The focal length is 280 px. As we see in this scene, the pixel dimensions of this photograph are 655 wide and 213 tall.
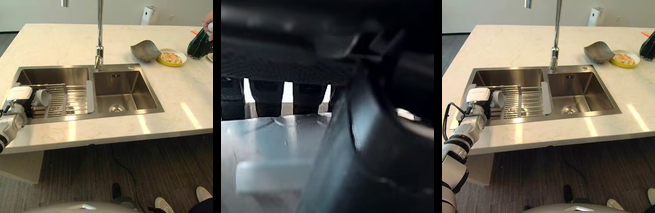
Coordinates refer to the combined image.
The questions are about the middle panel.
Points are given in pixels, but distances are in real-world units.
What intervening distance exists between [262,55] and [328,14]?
22 mm

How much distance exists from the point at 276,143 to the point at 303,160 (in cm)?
1.2

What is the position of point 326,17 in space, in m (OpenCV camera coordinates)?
(0.000, -0.016, 0.055)

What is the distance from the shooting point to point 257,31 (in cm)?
6.0

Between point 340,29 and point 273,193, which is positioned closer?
point 340,29

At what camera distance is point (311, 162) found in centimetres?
9.8

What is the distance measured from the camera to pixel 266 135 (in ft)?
0.343

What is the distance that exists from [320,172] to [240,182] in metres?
0.050

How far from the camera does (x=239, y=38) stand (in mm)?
62

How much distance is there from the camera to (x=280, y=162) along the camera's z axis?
98mm

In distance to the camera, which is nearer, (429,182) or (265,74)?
(429,182)

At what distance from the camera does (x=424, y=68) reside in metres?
0.059

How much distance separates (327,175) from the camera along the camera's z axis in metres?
0.058

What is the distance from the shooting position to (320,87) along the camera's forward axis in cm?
10.8

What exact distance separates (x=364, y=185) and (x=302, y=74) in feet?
0.128

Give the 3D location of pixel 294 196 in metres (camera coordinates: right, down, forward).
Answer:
(-0.012, 0.033, 0.097)

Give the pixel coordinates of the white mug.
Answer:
(255,179)

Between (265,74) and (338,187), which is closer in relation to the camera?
(338,187)
